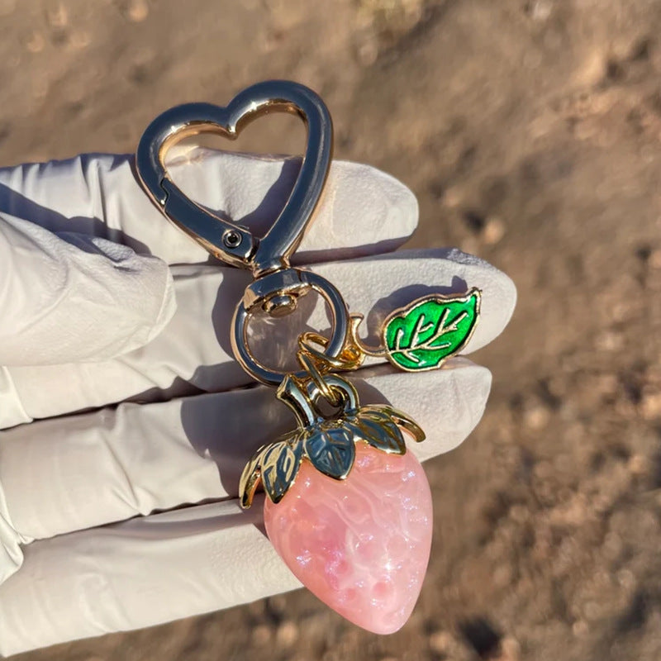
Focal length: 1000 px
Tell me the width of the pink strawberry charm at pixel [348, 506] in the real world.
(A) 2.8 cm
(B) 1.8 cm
A
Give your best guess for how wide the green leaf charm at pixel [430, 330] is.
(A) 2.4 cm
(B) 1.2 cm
B
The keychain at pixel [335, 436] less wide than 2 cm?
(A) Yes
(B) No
B
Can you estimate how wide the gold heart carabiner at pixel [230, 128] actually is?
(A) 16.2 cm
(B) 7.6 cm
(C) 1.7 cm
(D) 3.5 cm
D
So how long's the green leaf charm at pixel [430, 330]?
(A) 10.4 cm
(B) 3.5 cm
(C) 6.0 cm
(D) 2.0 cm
D
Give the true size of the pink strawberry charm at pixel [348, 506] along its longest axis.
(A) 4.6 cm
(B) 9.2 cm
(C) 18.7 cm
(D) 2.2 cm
A
